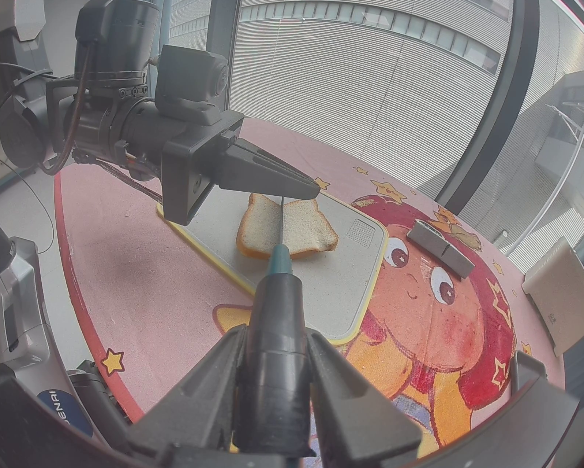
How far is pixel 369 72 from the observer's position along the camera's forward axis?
2.113 ft

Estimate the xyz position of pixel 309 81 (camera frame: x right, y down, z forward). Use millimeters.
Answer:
(101, -768, 810)

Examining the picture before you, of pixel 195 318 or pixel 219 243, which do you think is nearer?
pixel 195 318

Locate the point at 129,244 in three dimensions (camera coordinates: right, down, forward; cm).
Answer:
(-16.3, 1.1, 15.5)

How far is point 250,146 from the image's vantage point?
0.438 ft

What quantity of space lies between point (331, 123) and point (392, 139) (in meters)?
0.308

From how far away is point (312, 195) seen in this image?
5.67 inches

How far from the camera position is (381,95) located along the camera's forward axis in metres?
0.675

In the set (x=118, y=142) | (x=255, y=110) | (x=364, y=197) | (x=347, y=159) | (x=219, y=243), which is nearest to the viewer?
(x=118, y=142)

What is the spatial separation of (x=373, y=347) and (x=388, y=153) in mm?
892

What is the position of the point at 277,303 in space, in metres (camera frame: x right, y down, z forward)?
(-0.006, 0.030, 0.079)

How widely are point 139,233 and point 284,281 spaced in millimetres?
178

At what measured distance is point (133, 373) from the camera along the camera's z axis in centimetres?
8.7

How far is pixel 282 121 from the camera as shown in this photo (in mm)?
1027

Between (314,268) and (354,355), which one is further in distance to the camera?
(314,268)

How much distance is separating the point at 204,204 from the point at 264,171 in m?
0.125

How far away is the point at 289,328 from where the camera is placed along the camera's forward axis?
72 mm

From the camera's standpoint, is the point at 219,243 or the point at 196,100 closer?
the point at 196,100

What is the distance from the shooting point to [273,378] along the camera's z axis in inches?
2.25

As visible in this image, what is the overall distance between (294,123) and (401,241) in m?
0.979

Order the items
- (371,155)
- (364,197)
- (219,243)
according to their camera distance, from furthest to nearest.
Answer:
(371,155), (364,197), (219,243)

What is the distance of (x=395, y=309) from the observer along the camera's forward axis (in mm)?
177

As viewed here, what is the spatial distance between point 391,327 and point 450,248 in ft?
0.565
